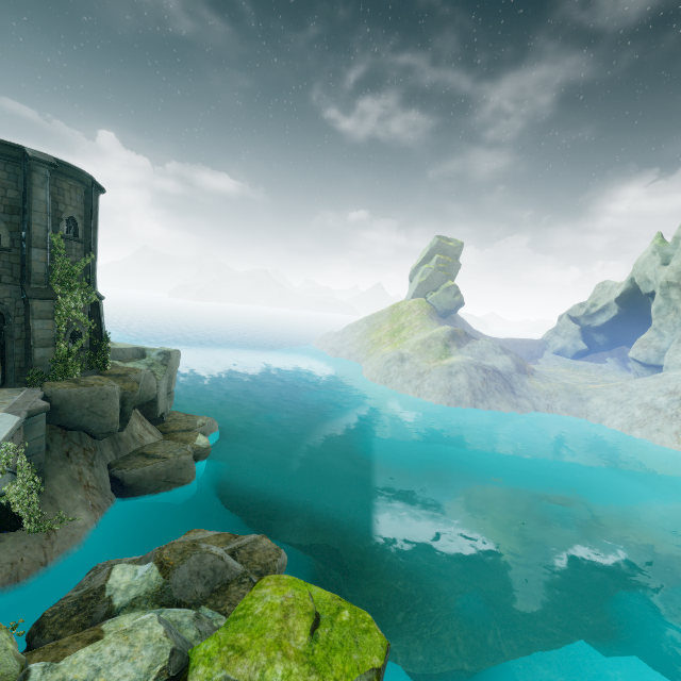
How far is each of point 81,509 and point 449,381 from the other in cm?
3532

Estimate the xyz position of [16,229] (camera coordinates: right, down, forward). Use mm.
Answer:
(-13411, -4602, 14094)

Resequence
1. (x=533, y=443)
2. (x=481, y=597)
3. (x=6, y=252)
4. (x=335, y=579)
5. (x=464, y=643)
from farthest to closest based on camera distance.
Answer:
(x=533, y=443) > (x=335, y=579) > (x=481, y=597) > (x=464, y=643) > (x=6, y=252)

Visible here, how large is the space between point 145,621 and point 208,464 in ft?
63.7

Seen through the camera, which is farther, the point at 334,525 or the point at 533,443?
the point at 533,443

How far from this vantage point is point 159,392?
22172 millimetres

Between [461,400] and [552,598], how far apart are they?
19407 millimetres

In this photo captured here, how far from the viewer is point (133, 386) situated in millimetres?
17359

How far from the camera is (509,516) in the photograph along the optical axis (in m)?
27.2

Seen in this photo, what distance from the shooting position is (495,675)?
12.5 metres

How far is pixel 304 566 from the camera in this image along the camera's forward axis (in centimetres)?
1773

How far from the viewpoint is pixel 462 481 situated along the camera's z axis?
30.7 m

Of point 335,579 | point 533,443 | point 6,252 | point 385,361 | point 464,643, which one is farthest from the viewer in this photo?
point 385,361

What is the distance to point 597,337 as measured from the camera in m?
61.6

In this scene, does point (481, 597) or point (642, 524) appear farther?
point (642, 524)

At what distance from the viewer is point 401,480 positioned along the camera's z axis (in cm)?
3008

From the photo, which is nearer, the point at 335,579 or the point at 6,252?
the point at 6,252

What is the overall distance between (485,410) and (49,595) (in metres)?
37.0

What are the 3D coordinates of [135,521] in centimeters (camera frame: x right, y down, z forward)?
(-947, 839, 1575)

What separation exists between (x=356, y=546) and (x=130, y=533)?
14.6 m

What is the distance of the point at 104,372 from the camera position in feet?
59.1

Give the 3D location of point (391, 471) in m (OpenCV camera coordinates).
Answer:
(4.56, 11.87, 30.75)

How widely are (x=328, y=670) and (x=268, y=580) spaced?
2679 mm
